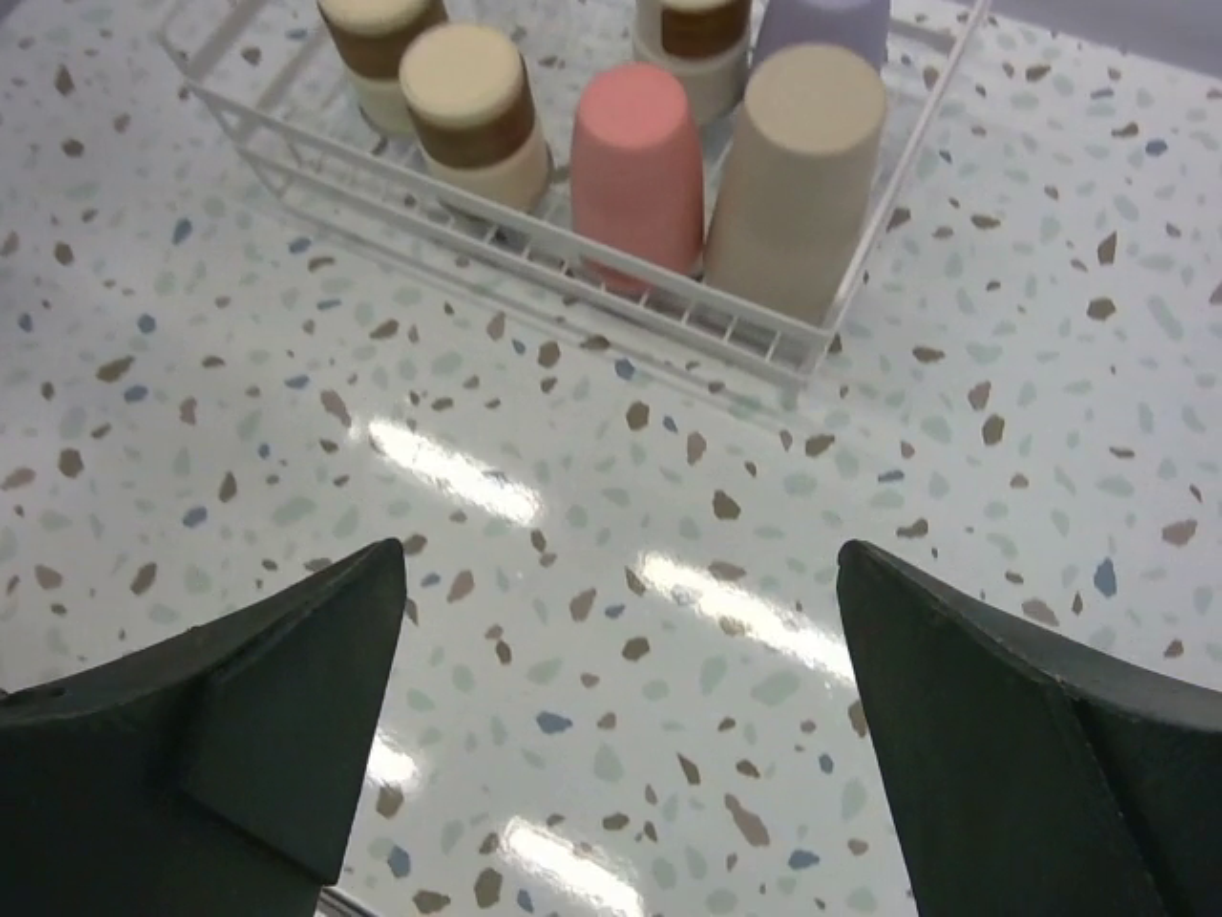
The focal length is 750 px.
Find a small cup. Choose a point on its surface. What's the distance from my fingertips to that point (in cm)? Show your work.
Where the fingertips would meet: pixel (618, 560), depth ≈ 14.9 cm
Small cup: pixel (634, 163), depth ≈ 35.4 cm
Forward = object depth - fingertip depth = 35.4 - 14.9 = 20.5 cm
Right of the fingertips ≈ 0.6 cm
Down from the fingertips ≈ -16.3 cm
Straight-line distance = √(forward² + right² + down²) = √(20.5² + 0.6² + (-16.3)²) = 26.2 cm
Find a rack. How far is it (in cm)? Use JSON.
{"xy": [260, 62], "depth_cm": 57.0}
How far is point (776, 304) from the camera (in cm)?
40.5
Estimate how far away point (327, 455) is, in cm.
46.9
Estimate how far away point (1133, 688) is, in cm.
7.5
